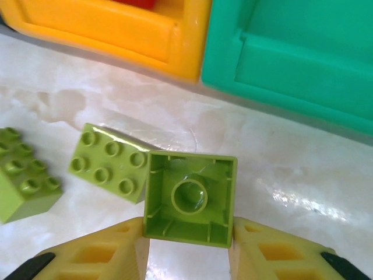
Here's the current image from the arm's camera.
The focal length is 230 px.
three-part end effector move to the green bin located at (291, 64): right by 1.7 inches, up by 2.4 inches and forward by 1.1 inches
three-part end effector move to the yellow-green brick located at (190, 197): right by 0.0 inches, up by 0.4 inches and forward by 0.3 inches
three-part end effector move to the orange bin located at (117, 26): left by 1.3 inches, up by 3.0 inches and forward by 2.2 inches
